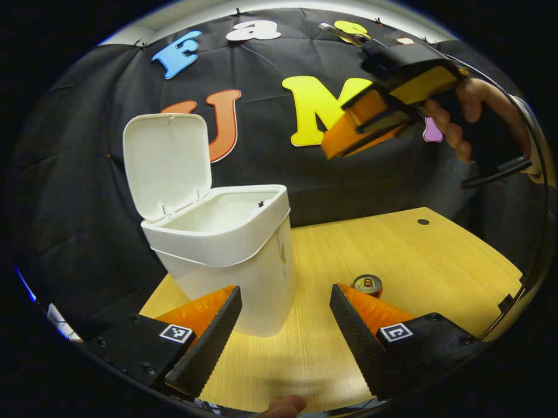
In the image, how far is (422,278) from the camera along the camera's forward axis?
33.0cm

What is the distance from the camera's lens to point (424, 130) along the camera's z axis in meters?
0.51

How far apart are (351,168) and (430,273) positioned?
454 mm

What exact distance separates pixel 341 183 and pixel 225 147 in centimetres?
42.1

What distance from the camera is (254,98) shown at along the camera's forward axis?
519 millimetres

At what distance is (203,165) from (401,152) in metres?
0.66

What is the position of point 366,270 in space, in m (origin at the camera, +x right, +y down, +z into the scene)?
(0.227, 0.182, 0.423)

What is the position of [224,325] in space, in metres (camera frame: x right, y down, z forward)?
(-0.036, 0.083, 0.092)

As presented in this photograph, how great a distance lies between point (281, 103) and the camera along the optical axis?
20.48 inches

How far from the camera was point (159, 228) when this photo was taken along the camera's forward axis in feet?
0.70

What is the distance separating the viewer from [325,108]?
517 millimetres

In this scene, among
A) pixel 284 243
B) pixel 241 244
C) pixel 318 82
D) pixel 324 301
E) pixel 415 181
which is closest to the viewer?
pixel 241 244

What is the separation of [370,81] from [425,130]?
31.3 cm

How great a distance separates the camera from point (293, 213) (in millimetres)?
687

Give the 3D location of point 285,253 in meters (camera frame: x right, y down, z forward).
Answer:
(0.010, 0.085, 0.304)

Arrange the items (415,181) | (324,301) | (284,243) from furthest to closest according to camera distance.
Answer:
(415,181) → (324,301) → (284,243)

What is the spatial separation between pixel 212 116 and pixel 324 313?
2.376ft

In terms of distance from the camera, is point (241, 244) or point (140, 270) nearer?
point (241, 244)

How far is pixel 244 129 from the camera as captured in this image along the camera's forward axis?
21.73 inches

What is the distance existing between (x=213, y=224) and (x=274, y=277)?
20.3 centimetres

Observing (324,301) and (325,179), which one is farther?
(325,179)

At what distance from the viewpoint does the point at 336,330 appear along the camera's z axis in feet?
0.90

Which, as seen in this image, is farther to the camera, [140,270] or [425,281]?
[140,270]
